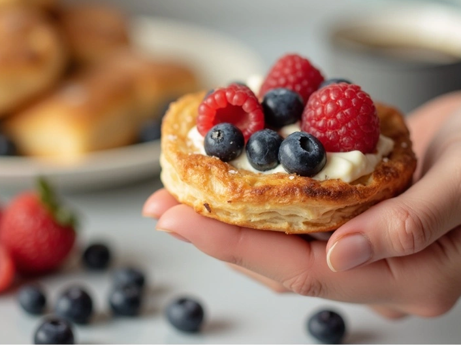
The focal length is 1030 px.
If you measured from the camera, how much farther would the strawberry @ (37,231) be than the pastry @ (276,182)? Roughly is fine. That's about 11 cm.
Guess how far the surface at (270,266) is from the lens. Roughly is fine. About 32 cm.
How much depth separates the raspberry @ (343,119) from the gray mug @ (407,51)? Roughly is fine. It's 23 cm deeper.
Camera distance of the blueberry @ (302,154)? Roughly is fine. That's 30 cm.
Tell me which of the surface at (3,106) and the surface at (301,217) sits nearer to the lens. Looks like the surface at (301,217).
